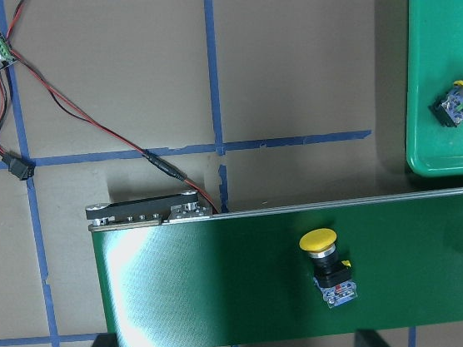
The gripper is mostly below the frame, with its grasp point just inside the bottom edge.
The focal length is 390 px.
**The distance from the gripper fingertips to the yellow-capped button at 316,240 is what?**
Distance is 271 millimeters.

